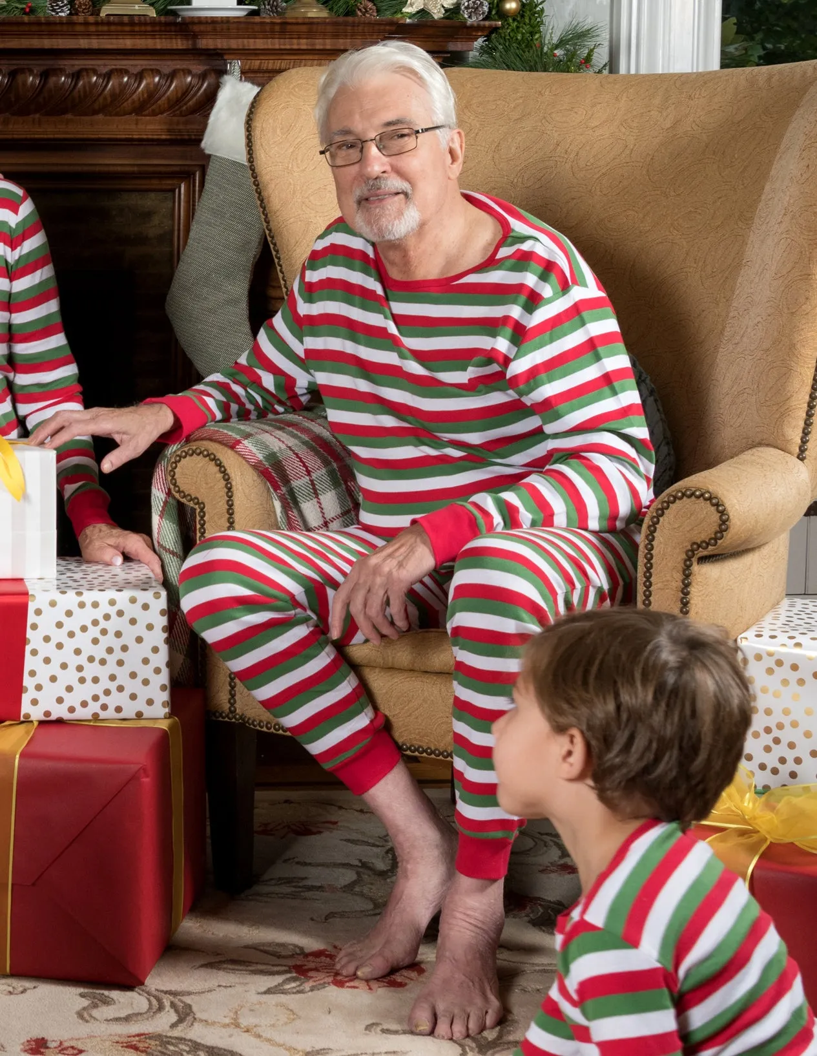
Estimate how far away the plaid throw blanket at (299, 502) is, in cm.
376.8
